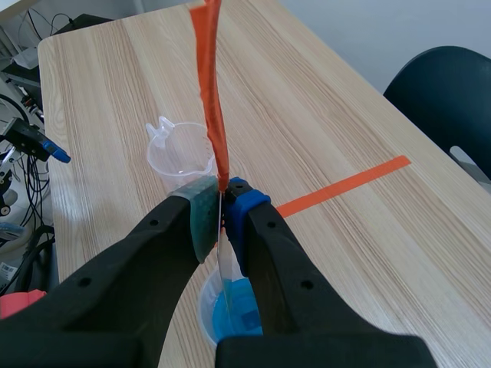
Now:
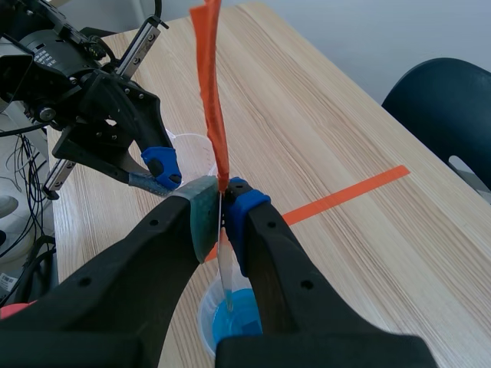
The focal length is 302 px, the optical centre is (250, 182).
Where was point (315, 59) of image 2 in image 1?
[317, 47]
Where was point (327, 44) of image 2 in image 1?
[329, 32]
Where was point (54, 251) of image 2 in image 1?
[53, 240]
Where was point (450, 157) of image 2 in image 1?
[452, 148]
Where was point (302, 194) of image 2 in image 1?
[302, 184]
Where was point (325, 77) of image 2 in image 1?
[327, 65]
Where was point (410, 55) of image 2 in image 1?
[413, 44]
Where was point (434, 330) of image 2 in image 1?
[433, 319]
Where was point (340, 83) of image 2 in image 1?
[341, 72]
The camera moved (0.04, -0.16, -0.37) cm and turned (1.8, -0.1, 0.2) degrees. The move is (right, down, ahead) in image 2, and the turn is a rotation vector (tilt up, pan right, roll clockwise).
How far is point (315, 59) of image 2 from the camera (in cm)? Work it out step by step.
Match in image 1: (317, 47)
Lens distortion: small
With the camera's turn undone = (317, 47) rotated by (-1.8, 0.1, -0.2) degrees = (316, 58)
Parallax in x = 316 - 315 = 1 px, too small to triangulate
Depth by eye ~ 66.0 cm
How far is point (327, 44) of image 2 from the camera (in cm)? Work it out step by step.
Match in image 1: (329, 32)
Lens distortion: small
With the camera's turn undone = (329, 32) rotated by (-1.8, 0.1, -0.2) degrees = (328, 43)
Parallax in x = 328 - 327 = 1 px, too small to triangulate
Depth by eye ~ 100.1 cm
